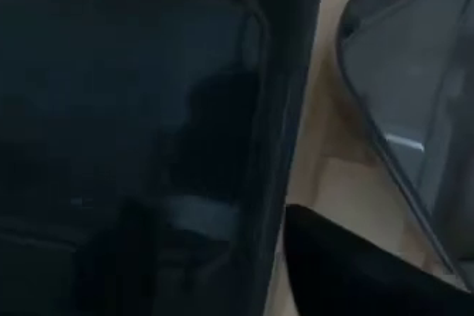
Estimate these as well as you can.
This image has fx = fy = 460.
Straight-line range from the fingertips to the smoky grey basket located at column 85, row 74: five inches.
